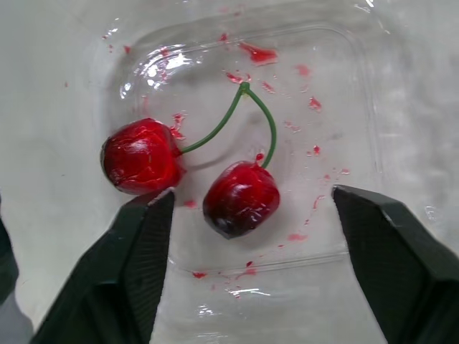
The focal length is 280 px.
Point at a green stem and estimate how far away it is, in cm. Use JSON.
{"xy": [244, 89], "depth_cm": 11.6}
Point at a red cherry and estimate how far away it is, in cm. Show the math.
Position in the image: (242, 197)
Edges: (212, 227), (268, 172)
Span in pixels = sqrt((268 - 212)^2 + (227 - 172)^2) = 78 px
Actual span ≈ 3.0 cm
Distance from the camera = focal length * actual span / span in pixels = 280 * 3.0 / 78 = 10.8 cm
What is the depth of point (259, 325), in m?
0.119
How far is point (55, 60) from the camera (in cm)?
11.8
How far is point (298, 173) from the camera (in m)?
0.116
